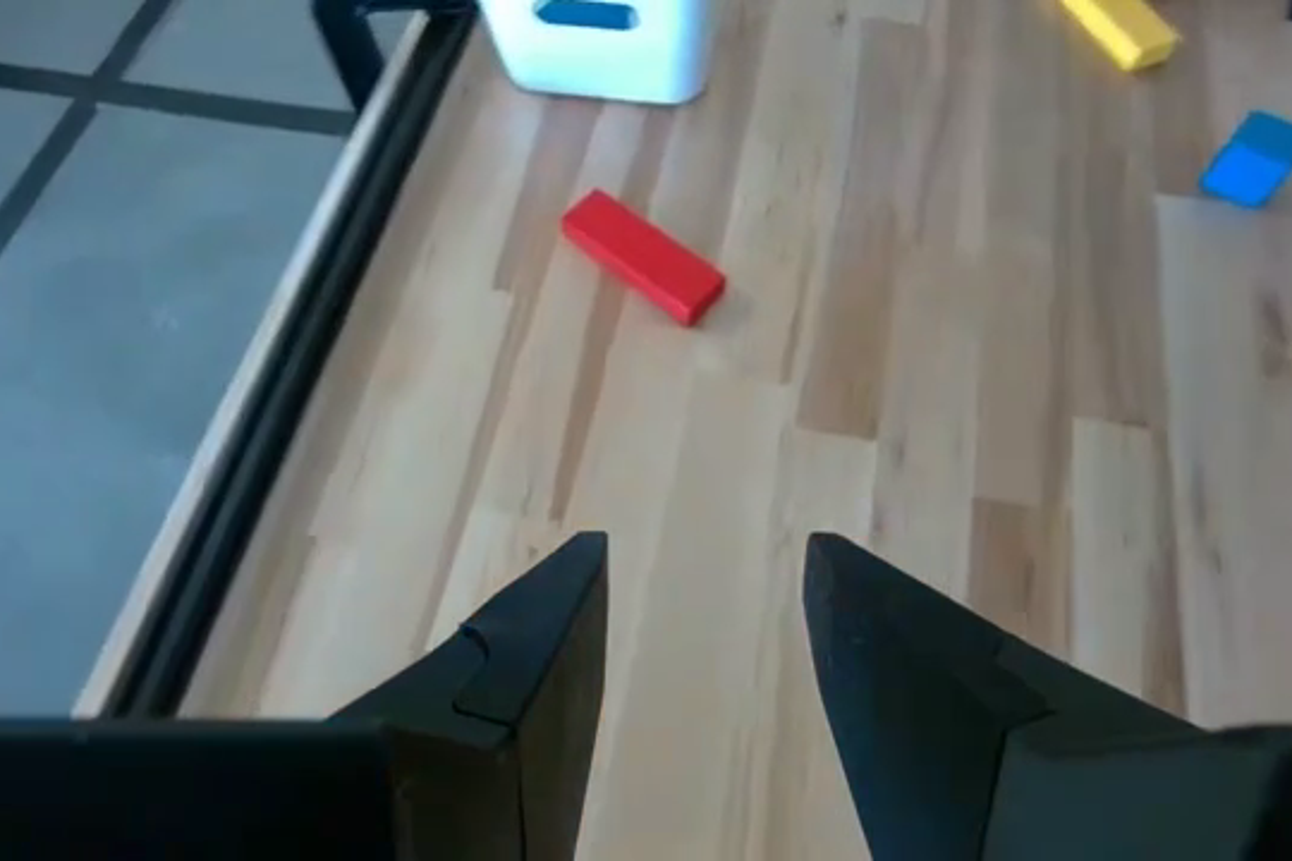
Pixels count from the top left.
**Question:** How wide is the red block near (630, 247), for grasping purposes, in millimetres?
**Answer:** Around 32 millimeters

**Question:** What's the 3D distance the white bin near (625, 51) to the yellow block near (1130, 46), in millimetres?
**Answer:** Around 292 millimeters

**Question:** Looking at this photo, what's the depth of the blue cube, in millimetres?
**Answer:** Around 386 millimeters

